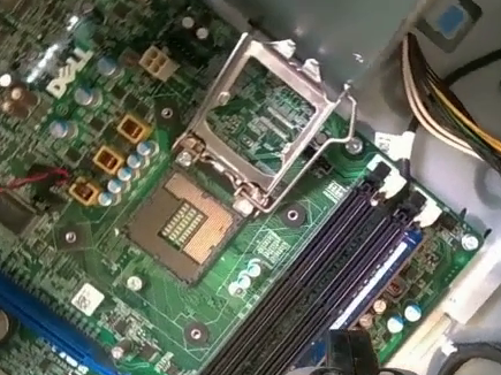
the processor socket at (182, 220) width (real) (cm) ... 4.0
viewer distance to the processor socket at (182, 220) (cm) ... 21.6
